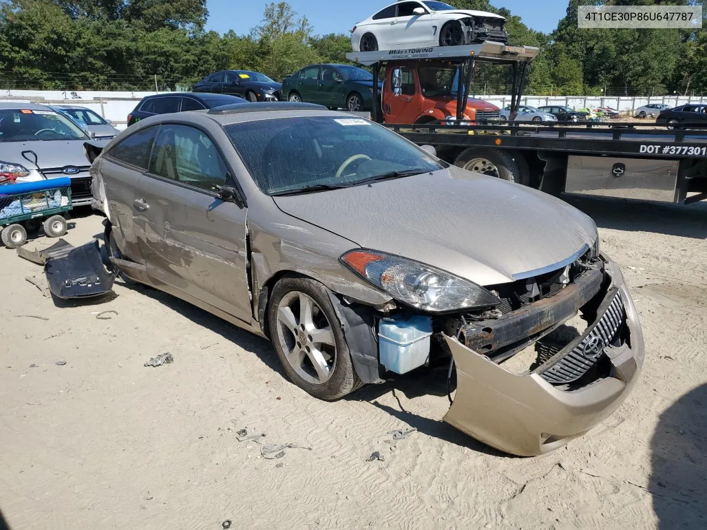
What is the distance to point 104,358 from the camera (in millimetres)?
4199

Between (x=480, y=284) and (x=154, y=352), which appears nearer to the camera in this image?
(x=480, y=284)

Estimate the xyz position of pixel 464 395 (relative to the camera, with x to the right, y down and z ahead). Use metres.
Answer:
(0.52, 0.61, 2.76)

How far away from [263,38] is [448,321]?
48.0 meters

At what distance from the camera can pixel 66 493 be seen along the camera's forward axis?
110 inches

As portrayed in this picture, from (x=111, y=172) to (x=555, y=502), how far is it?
168 inches

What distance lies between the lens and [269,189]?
366 centimetres

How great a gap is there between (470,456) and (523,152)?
6126 mm

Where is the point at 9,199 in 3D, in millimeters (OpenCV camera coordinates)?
(-4215, -808, 7176)

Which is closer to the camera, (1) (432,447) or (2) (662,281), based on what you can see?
(1) (432,447)

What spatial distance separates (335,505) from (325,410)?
790 mm

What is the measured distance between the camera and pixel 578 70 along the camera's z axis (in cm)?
6372

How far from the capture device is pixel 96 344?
14.5ft

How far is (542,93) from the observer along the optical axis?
56781 mm

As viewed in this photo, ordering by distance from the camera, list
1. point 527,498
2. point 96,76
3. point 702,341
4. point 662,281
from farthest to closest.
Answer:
1. point 96,76
2. point 662,281
3. point 702,341
4. point 527,498

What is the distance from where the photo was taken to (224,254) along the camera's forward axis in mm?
3803

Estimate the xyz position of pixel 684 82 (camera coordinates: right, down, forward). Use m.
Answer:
(37.67, -20.80, 66.81)

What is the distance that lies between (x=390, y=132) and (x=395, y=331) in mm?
2351

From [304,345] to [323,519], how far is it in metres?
1.07

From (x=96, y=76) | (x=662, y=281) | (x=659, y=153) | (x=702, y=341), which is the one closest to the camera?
(x=702, y=341)

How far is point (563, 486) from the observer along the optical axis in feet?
8.89

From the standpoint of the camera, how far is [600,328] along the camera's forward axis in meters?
3.11
